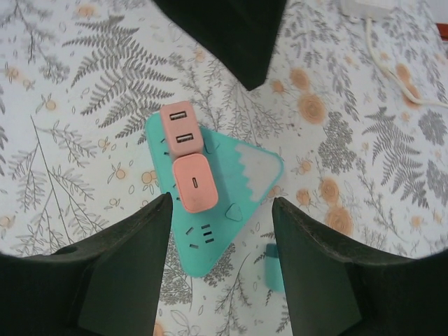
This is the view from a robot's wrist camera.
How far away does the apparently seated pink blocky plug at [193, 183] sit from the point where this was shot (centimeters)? around 20.4 centimeters
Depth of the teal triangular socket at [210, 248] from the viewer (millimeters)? around 238 millimeters
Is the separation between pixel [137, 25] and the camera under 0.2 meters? no
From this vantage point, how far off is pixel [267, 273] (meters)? around 0.281 meters
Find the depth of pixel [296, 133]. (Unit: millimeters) around 337 millimeters
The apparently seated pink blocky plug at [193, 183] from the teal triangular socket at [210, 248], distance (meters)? around 0.069 meters
